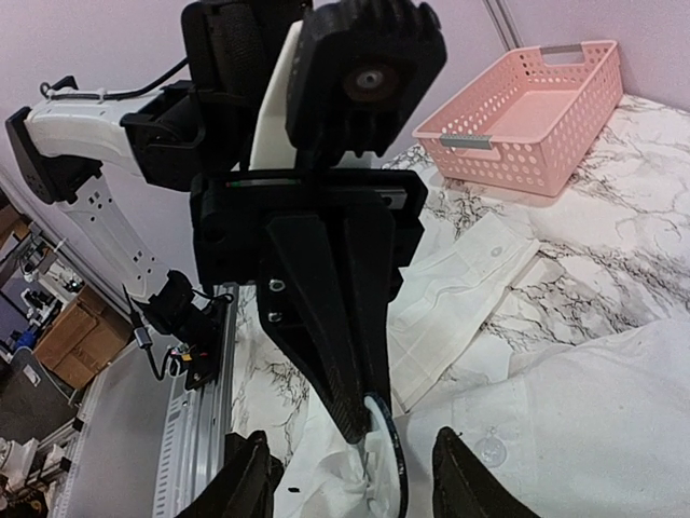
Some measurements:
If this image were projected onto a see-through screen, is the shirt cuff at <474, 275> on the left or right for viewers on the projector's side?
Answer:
right
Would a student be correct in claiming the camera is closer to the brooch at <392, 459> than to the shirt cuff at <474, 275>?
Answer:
yes
